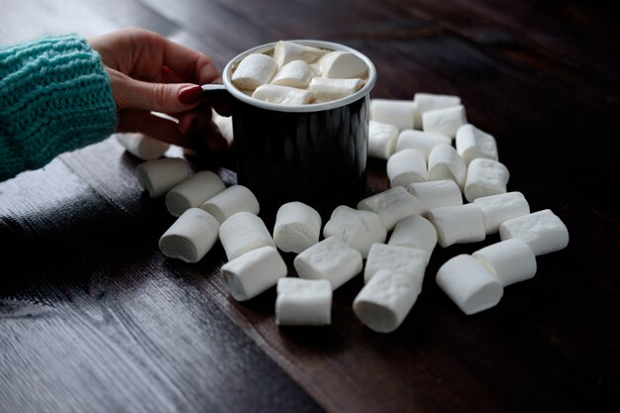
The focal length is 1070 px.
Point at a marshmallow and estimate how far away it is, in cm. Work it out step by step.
Location: (468, 284)
Edges: (442, 265), (496, 303)
Apparent size = √((496 − 442)² + (303 − 265)²) = 66 px
True size ≈ 3.5 cm
Depth = focal length × true size ÷ apparent size = 1070 × 3.5 ÷ 66 = 56.7 cm
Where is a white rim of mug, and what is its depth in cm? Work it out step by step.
Location: (299, 107)
Edges: (224, 81), (374, 79)
Apparent size = √((374 − 224)² + (81 − 79)²) = 150 px
True size ≈ 8.3 cm
Depth = focal length × true size ÷ apparent size = 1070 × 8.3 ÷ 150 = 59.2 cm
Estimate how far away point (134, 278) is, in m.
0.585
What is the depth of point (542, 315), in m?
0.559
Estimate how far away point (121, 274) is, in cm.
58.7
